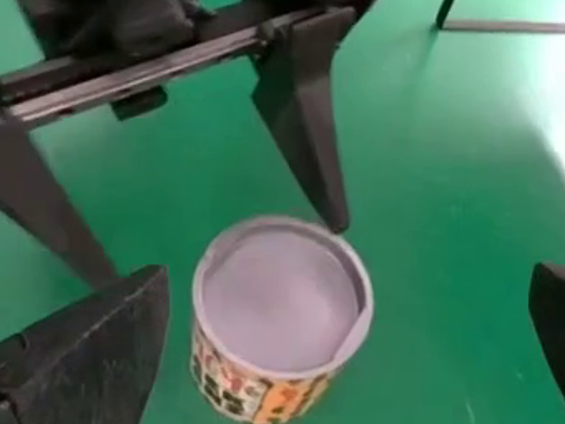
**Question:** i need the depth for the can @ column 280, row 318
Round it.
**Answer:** Around 0.19 meters.

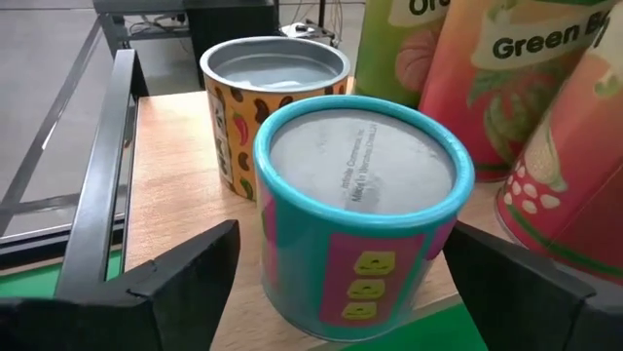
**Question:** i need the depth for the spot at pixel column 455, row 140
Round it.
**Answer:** Around 0.09 meters.

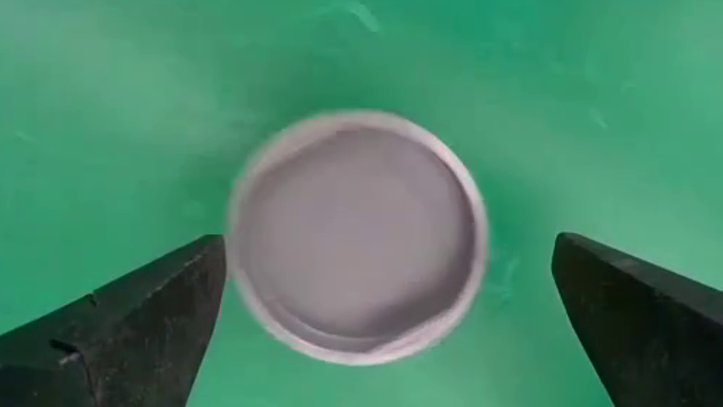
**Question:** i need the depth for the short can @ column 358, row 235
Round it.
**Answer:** Around 0.14 meters.

